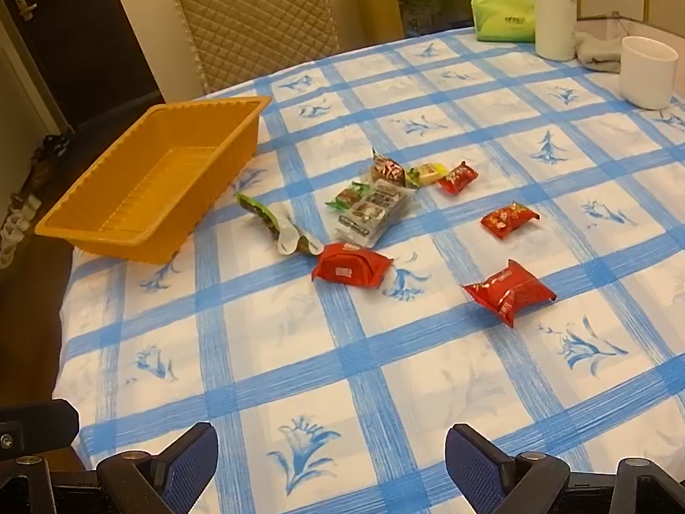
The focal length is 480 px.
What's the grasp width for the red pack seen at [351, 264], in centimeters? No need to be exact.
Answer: 3 centimeters
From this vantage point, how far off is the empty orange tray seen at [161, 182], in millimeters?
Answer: 606 millimeters
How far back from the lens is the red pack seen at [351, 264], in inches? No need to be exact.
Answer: 16 inches
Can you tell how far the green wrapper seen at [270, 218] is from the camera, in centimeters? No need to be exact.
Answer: 46 centimeters
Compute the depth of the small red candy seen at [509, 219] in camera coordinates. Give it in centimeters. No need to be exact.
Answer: 40 centimeters
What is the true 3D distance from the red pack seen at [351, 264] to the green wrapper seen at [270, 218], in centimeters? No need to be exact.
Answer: 11 centimeters
